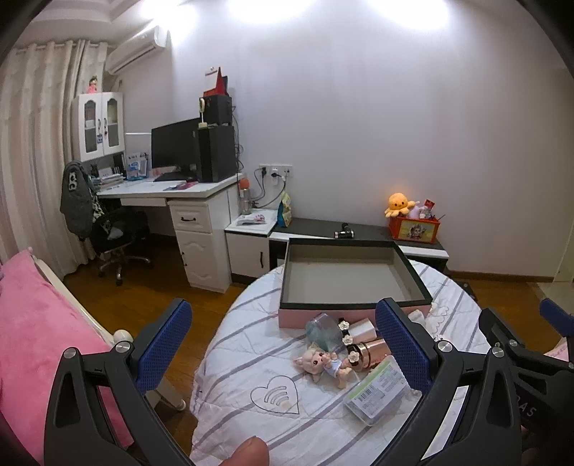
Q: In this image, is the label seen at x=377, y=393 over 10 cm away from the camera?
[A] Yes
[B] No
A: [A] Yes
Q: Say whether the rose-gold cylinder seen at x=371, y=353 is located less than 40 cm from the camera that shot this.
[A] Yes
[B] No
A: [A] Yes
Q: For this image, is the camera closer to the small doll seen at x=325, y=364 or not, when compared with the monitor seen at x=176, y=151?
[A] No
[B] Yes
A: [B] Yes
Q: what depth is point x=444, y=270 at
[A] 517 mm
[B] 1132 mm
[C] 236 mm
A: [B] 1132 mm
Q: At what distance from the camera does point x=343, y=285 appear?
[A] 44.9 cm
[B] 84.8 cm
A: [A] 44.9 cm
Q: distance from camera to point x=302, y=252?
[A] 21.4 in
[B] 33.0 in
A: [A] 21.4 in
